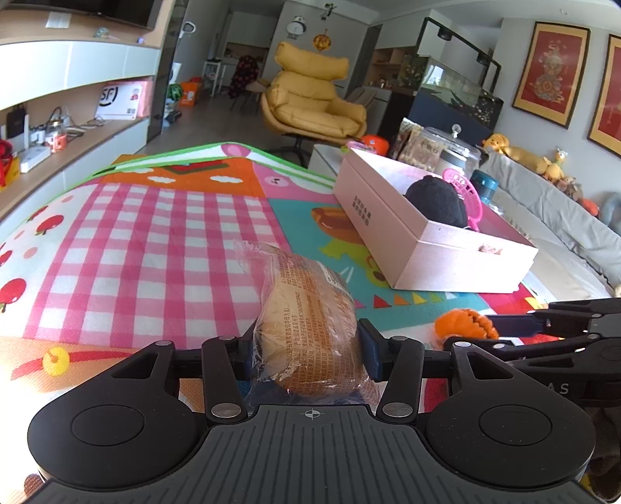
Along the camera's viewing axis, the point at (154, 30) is 131 centimetres out.
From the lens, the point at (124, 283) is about 15 centimetres away.
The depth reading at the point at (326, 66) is 207 centimetres.
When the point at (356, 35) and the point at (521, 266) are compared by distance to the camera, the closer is the point at (521, 266).
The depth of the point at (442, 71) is 191 centimetres.
